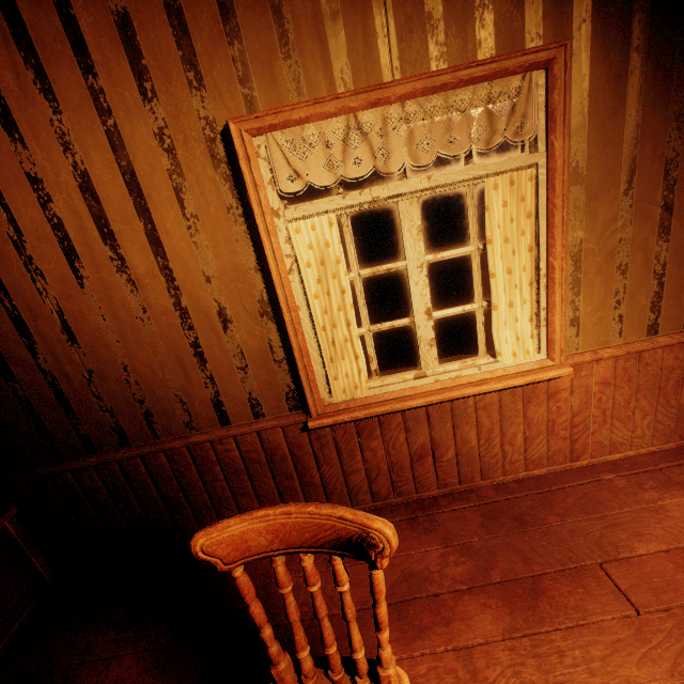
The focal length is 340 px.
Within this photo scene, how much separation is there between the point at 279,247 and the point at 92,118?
1.02 meters

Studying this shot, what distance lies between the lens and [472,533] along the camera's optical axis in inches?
82.4

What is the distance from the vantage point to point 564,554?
188cm

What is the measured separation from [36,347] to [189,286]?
0.97 meters

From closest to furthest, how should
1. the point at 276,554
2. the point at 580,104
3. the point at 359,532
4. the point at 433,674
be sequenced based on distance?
the point at 359,532 → the point at 276,554 → the point at 433,674 → the point at 580,104

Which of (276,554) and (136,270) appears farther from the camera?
(136,270)

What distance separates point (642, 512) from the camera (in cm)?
200

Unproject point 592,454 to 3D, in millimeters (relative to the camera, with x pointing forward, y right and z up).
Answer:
(2357, 1728, -777)

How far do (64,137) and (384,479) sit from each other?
8.50 ft

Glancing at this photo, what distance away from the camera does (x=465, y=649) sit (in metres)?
1.58

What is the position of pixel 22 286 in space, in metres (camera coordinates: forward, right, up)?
(1.83, -1.71, 0.30)

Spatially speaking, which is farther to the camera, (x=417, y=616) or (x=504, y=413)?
(x=504, y=413)

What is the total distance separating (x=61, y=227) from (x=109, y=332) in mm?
581

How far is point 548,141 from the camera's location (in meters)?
1.66

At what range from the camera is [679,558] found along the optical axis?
1.74m

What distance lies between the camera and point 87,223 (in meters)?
1.74

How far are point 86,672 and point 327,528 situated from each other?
2.01 meters

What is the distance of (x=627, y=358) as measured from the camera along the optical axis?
2115 millimetres

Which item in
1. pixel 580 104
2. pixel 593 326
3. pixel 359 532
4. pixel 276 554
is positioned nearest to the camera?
pixel 359 532

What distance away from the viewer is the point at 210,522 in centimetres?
240

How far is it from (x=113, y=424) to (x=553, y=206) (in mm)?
2817

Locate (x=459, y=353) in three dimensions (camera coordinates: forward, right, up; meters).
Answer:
(6.64, 2.27, -0.22)

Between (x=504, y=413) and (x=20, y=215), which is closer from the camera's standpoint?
(x=20, y=215)
